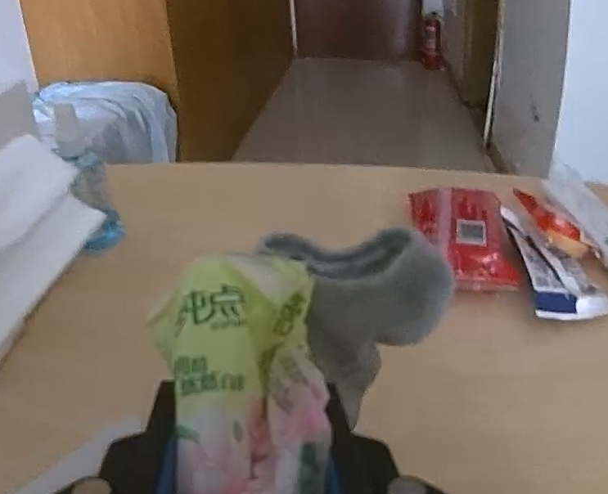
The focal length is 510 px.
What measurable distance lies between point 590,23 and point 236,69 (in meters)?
1.622

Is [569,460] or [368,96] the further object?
[368,96]

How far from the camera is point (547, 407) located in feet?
0.840

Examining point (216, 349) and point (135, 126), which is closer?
point (216, 349)

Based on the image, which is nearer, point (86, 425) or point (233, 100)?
point (86, 425)

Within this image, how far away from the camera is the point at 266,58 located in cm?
290.4

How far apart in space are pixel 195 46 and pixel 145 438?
191.0 cm

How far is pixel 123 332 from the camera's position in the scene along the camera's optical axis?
321 mm

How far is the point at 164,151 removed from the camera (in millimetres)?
1613

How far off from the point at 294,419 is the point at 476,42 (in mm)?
2947

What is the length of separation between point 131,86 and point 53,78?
1.211ft

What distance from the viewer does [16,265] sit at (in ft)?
0.527

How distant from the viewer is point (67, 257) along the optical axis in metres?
0.175

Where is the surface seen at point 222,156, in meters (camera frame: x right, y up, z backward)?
(-0.359, 0.404, -2.193)

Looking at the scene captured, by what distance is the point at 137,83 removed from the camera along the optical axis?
5.285 ft

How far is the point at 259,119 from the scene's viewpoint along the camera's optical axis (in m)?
2.742

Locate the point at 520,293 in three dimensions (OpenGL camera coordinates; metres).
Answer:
(0.157, -0.032, -0.337)

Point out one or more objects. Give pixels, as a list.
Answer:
- grey sock (369, 308)
